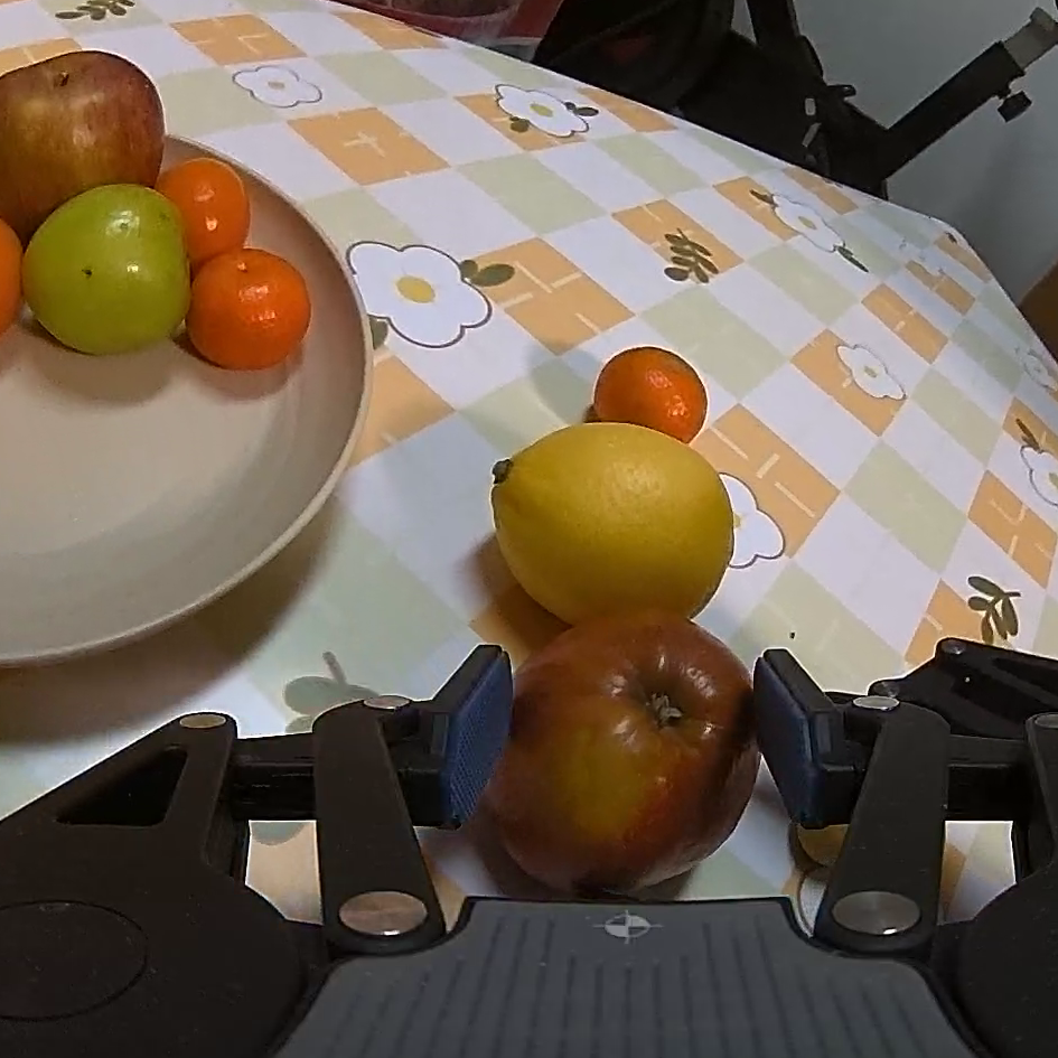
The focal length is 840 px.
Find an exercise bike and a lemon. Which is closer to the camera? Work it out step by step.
Exercise bike: pixel (643, 28), depth ≈ 129.3 cm
Lemon: pixel (611, 517), depth ≈ 19.7 cm
Compare the depths: 19.7 < 129.3
Answer: lemon
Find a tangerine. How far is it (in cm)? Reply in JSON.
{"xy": [251, 300], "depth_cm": 20.7}
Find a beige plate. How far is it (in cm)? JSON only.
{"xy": [64, 503], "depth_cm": 17.0}
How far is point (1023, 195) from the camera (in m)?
1.34
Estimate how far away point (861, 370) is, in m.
0.41
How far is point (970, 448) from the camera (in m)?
0.41
